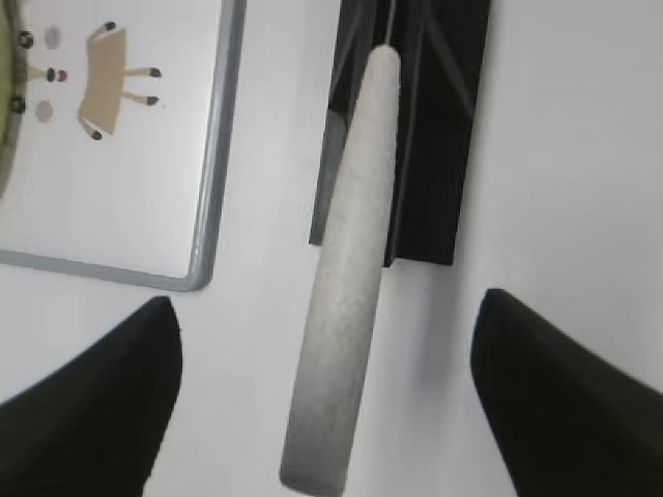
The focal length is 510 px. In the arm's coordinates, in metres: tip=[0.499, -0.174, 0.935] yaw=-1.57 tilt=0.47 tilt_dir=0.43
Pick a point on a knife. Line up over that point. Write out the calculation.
Knife: pixel (347, 280)
Where the gripper would land: (336, 326)
Offset right in the picture: about 0.002 m
Offset up in the picture: about 0.012 m
Picture right, in the arm's axes = (cos(yaw), sin(yaw)) = (cos(-1.57), sin(-1.57)) = (0.001, -1.000)
Picture up, in the arm's axes = (-sin(yaw), cos(yaw)) = (1.000, 0.001)
Move = offset right * picture right + offset up * picture up = 0.002 * (0.001, -1.000) + 0.012 * (1.000, 0.001) = (0.012, -0.002) m
Target = tip + move = (0.499, -0.174) + (0.012, -0.002) = (0.511, -0.176) m
Length of the move = sqrt(0.012^2 + (-0.002)^2) = 0.012 m
Already lined up (within 0.02 m)? 0.012 < 0.02, so yes
